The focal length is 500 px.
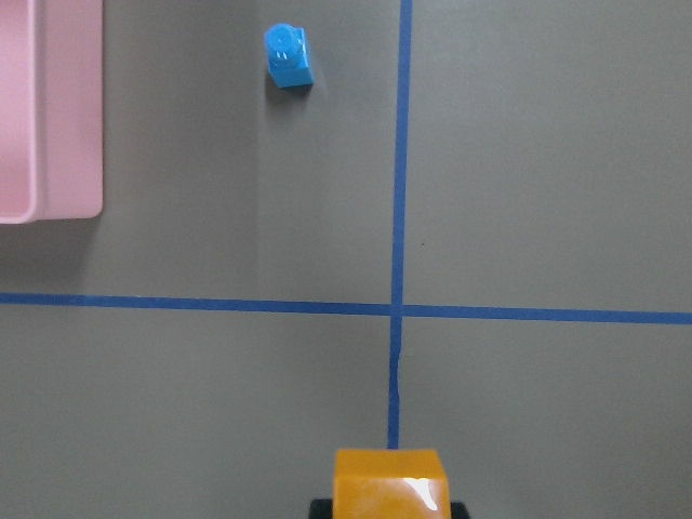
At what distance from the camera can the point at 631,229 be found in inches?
16.26

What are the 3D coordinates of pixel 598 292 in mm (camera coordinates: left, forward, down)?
(-209, 416, 29)

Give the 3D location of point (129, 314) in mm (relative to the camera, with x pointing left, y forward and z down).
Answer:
(191, 438, 49)

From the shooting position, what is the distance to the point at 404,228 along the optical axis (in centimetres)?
42.3

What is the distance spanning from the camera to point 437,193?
421mm

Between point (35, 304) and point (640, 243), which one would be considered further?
point (35, 304)

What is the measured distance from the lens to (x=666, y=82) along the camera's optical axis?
0.41 meters

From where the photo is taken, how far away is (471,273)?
42.1 centimetres

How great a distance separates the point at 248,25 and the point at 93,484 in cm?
42.5

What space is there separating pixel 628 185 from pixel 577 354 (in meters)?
0.15

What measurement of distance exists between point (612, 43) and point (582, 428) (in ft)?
1.05

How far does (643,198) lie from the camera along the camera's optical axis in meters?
0.41

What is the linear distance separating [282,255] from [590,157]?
27.0 centimetres

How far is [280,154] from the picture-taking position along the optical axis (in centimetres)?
42.8

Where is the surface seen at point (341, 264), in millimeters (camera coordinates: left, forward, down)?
(5, 427, 5)

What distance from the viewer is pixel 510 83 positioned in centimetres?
41.6

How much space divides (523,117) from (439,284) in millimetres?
156

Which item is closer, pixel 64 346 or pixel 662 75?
pixel 662 75

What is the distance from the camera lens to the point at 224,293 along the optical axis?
43.3 cm

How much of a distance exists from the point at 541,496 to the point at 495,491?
3.8 cm
